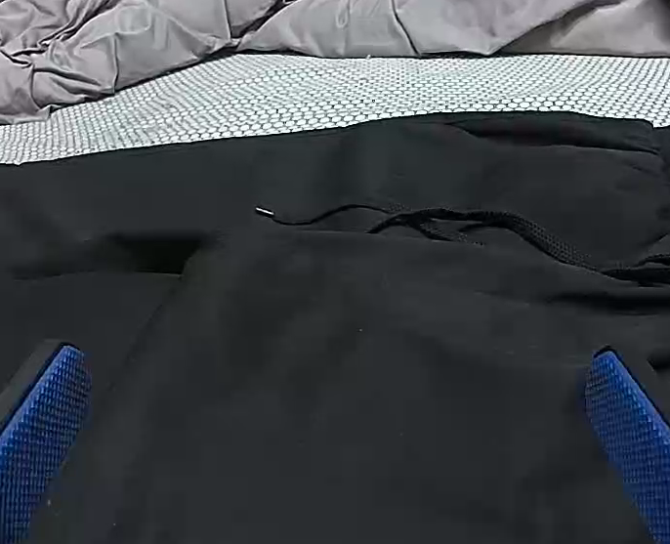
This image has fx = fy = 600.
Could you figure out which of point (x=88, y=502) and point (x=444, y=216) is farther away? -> Point (x=444, y=216)
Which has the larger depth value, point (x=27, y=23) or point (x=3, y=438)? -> Point (x=27, y=23)
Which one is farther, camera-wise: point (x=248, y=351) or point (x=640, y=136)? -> Point (x=640, y=136)
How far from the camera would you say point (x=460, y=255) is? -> 262 mm
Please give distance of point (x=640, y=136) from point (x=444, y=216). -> 158 mm
